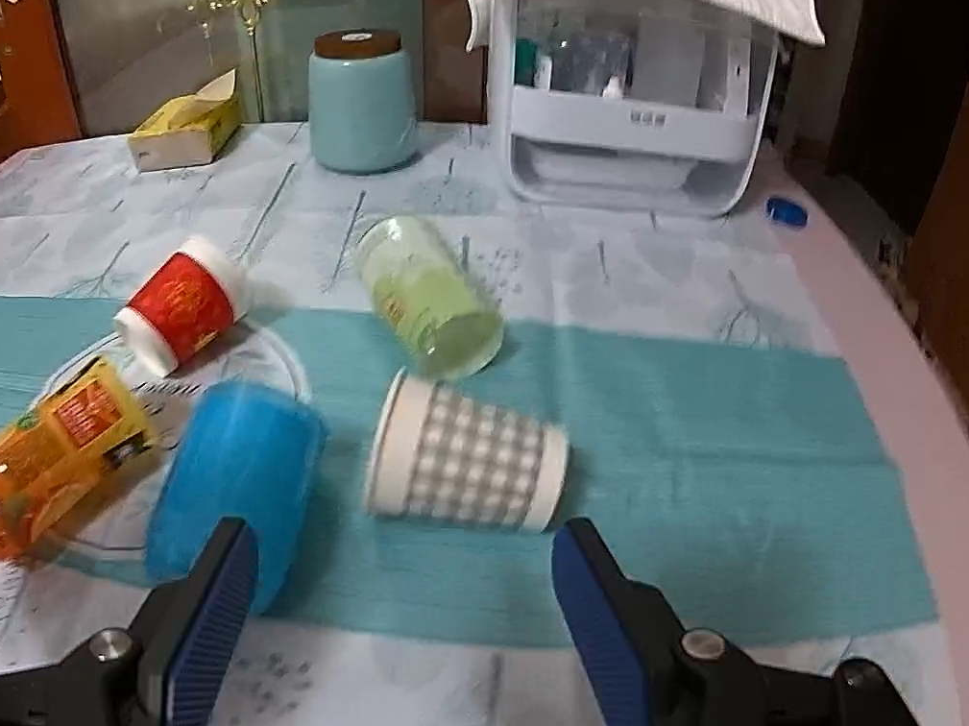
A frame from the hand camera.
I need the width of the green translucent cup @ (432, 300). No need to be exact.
About 6 cm, judging by the image.

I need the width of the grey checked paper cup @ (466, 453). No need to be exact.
About 6 cm, judging by the image.

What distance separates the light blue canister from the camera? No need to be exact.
52 cm from the camera.

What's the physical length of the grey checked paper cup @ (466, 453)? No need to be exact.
Somewhere around 9 cm.

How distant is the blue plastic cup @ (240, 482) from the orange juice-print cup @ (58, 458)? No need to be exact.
The distance is about 11 cm.

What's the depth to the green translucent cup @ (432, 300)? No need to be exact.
It's about 34 cm away.

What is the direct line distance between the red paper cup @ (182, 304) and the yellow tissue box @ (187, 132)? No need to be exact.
~34 cm

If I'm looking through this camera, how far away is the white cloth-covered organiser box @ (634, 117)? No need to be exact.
Close to 43 cm.

